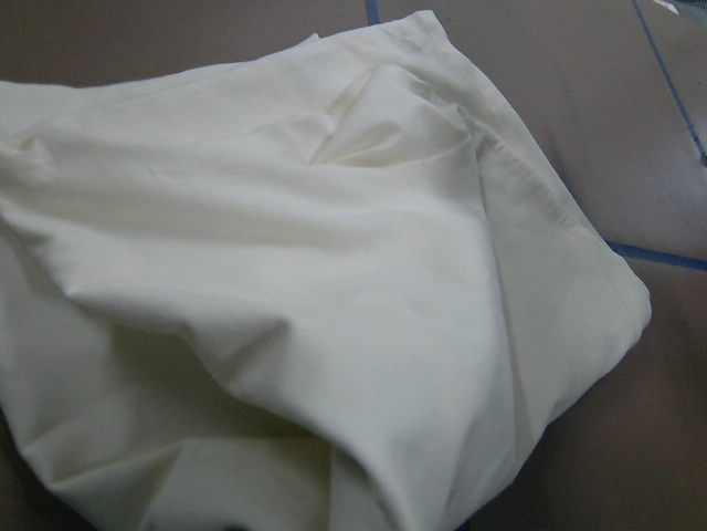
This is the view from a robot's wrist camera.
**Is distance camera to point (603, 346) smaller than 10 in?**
Nope

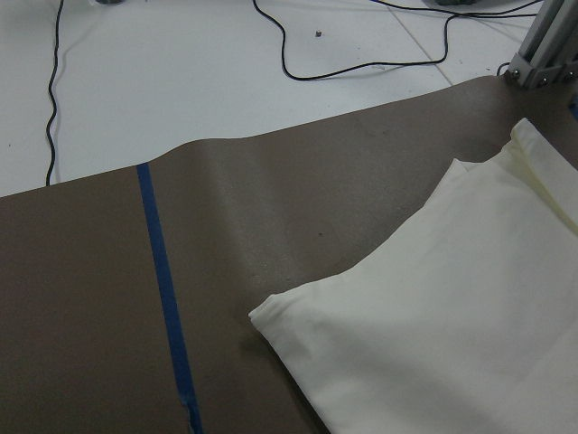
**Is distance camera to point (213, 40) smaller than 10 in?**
Nope

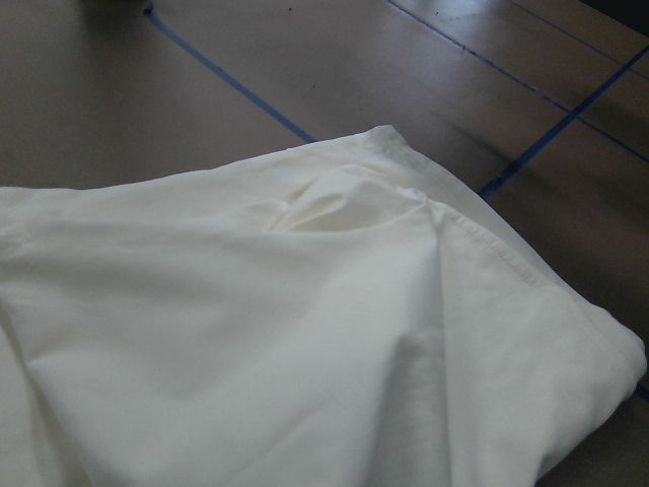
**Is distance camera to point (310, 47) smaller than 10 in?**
Nope

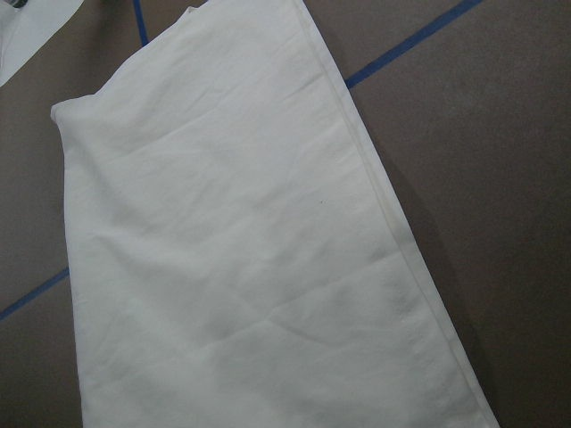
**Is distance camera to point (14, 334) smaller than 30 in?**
Yep

